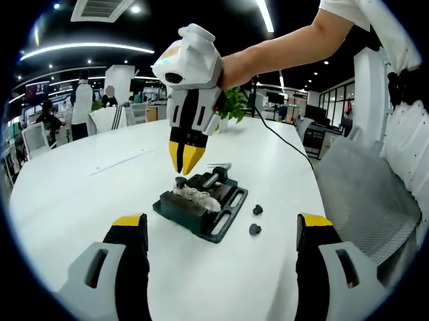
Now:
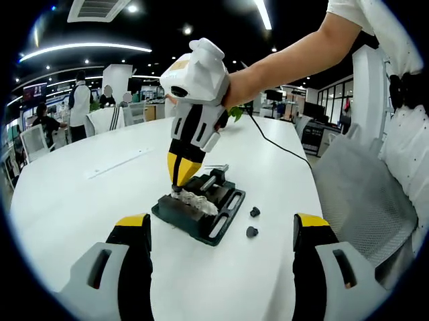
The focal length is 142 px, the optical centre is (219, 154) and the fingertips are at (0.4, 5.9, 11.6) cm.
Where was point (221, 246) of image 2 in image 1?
[223, 243]
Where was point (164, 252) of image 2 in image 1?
[165, 249]
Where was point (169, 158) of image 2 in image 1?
[170, 146]
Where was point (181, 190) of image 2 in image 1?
[183, 186]
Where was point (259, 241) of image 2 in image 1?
[261, 238]
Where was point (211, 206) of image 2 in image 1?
[214, 203]
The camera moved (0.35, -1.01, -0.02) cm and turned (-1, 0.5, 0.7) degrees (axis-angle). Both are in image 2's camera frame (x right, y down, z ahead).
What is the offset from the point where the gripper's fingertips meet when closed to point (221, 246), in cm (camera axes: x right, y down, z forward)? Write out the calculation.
Same point in image 1: (223, 243)
Lens distortion: too large to triangulate
Estimated depth ≈ 18.0 cm
Right of the camera ≈ 0.2 cm
Down from the camera ≈ 13.8 cm
From the fingertips = (right, down, depth) - fingertips = (0.2, 13.8, 18.0) - (0.4, 5.9, 11.6) = (-0.2, 7.9, 6.4) cm
Between the fingers? no
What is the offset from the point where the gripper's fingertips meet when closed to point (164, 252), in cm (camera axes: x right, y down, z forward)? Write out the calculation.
Same point in image 1: (165, 249)
Lens distortion: too large to triangulate
Estimated depth ≈ 15.7 cm
Right of the camera ≈ -8.0 cm
Down from the camera ≈ 14.2 cm
From the fingertips = (right, down, depth) - fingertips = (-8.0, 14.2, 15.7) - (0.4, 5.9, 11.6) = (-8.4, 8.3, 4.1) cm
Between the fingers? no
